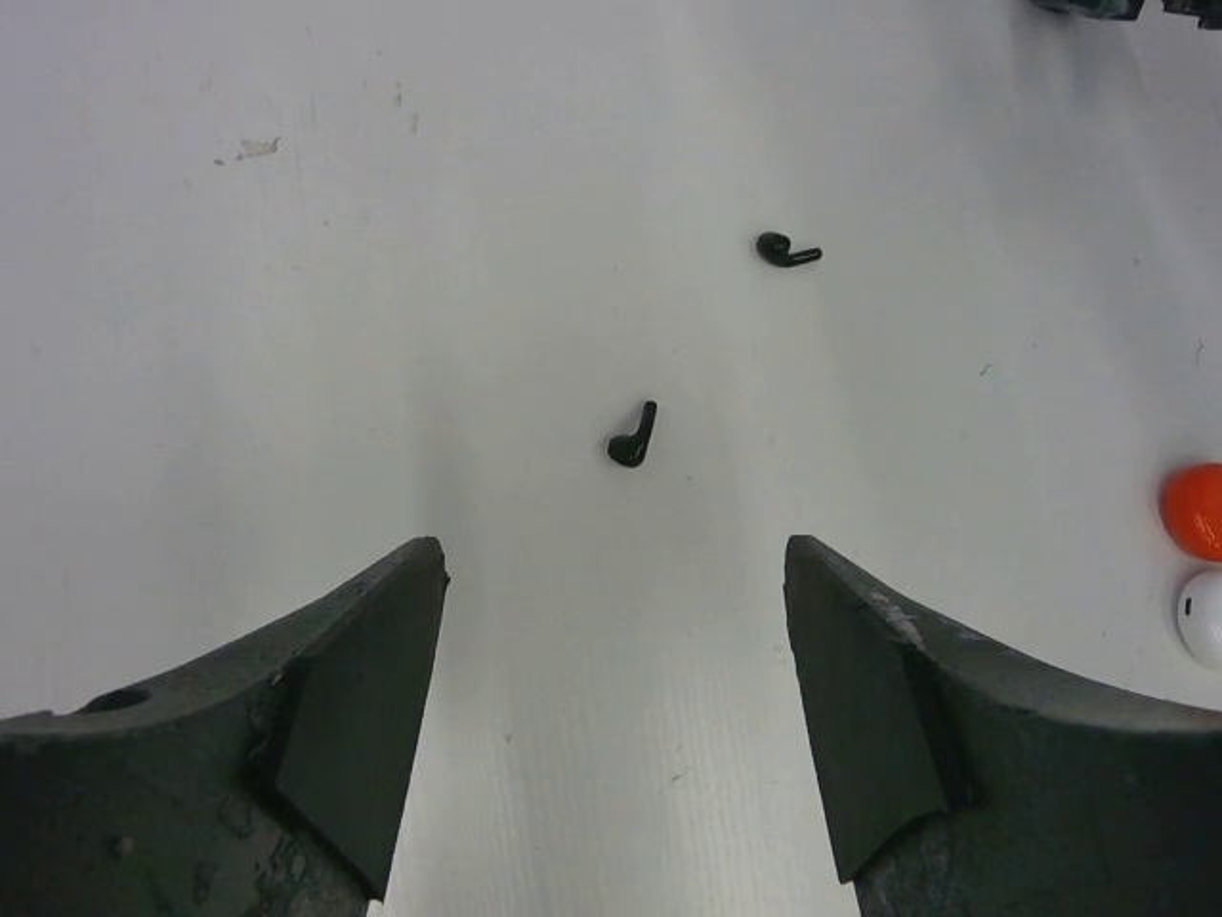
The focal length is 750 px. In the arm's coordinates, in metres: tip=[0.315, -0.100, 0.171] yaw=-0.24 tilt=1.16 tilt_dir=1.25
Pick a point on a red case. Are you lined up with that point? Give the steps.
Red case: pixel (1194, 509)
Going straight down, the gripper lands at: (540, 609)
Error right in the picture ≈ 0.313 m
Error up in the picture ≈ 0.049 m
Picture right, in the arm's axes = (cos(yaw), sin(yaw)) = (cos(-0.24), sin(-0.24)) = (0.971, -0.238)
Picture up, in the arm's axes = (-sin(yaw), cos(yaw)) = (0.238, 0.971)
Move = error right · picture right + error up · picture up = 0.313 · (0.971, -0.238) + 0.049 · (0.238, 0.971) = (0.316, -0.027) m
Goal = tip + move = (0.315, -0.100) + (0.316, -0.027) = (0.631, -0.127) m
Length of the move = √(0.316² + (-0.027)²) = 0.317 m
Lined up (within 0.02 m)? 0.317 ≥ 0.02, so no
